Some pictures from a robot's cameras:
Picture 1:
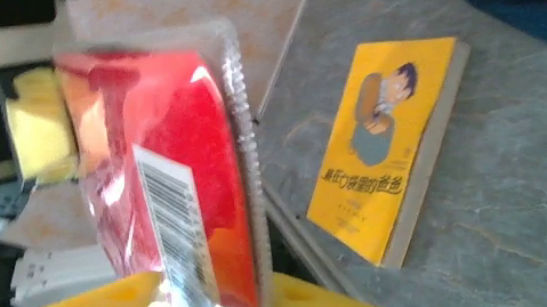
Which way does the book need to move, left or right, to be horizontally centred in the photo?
left
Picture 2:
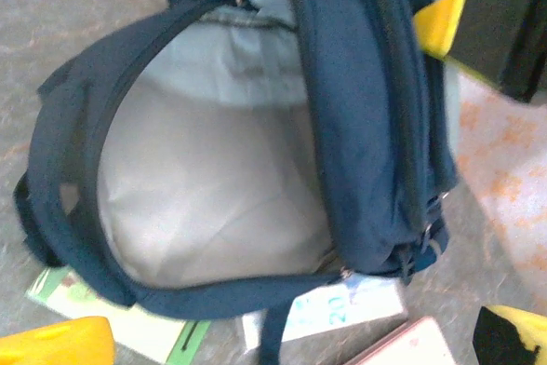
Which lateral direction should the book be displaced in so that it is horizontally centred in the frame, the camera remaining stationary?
right
